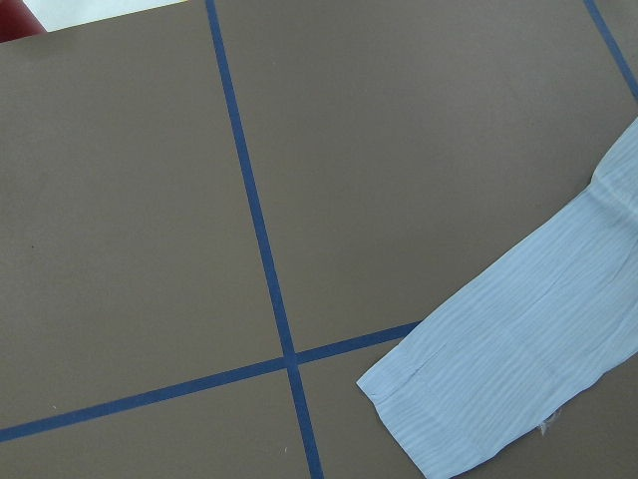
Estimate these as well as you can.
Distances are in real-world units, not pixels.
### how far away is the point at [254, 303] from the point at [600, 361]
Approximately 298 mm

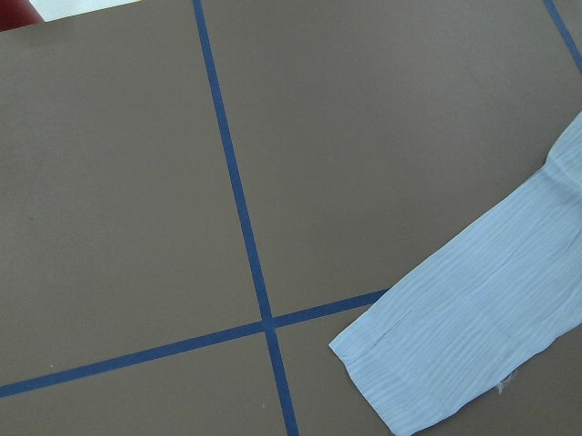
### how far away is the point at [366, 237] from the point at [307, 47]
Approximately 226 mm

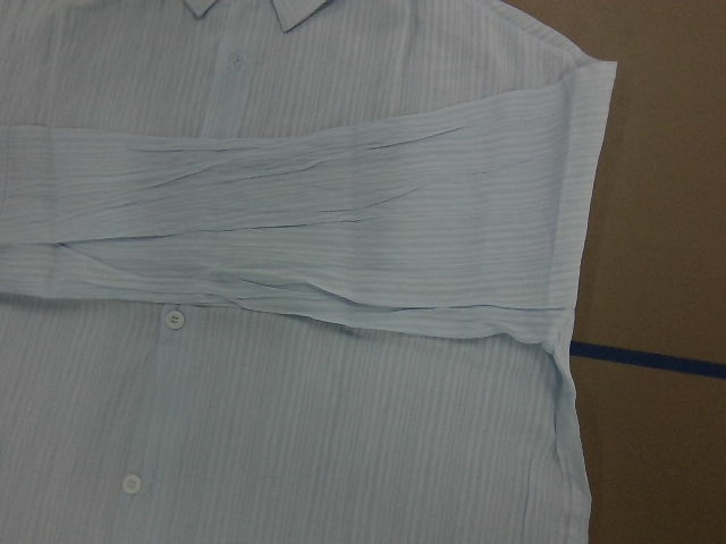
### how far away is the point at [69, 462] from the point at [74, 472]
Approximately 7 mm

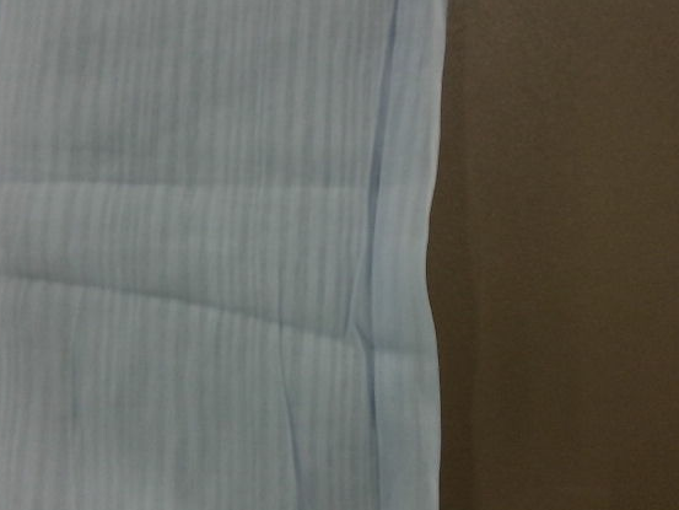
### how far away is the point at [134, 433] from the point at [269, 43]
Approximately 118 mm

